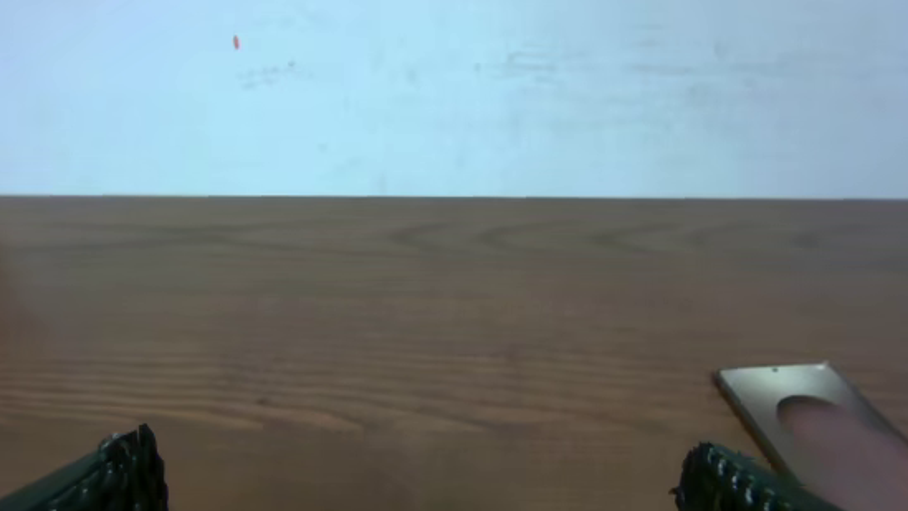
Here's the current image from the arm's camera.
1. Where is the phone at (829,444) left-right relative to the gripper fingers, and how far?
Close to 23 cm to the right.
2. After going 40 cm forward, am I still short of the phone at (829,444)?
No
